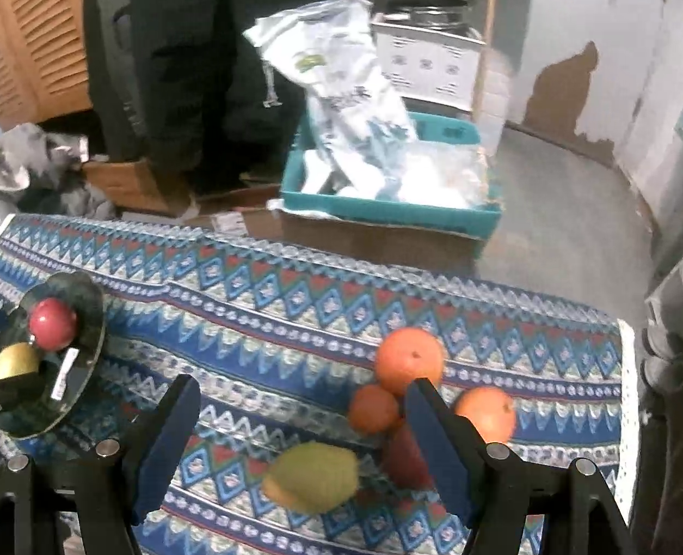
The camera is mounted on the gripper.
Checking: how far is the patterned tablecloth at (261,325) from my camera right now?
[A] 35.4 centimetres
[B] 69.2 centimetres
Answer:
[A] 35.4 centimetres
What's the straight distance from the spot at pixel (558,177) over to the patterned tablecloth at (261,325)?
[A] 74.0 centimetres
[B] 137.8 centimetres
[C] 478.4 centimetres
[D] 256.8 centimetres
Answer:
[B] 137.8 centimetres
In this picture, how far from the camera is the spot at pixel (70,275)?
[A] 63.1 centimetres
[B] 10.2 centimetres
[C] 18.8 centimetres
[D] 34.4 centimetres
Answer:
[D] 34.4 centimetres
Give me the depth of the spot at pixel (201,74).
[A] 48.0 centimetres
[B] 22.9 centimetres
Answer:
[A] 48.0 centimetres
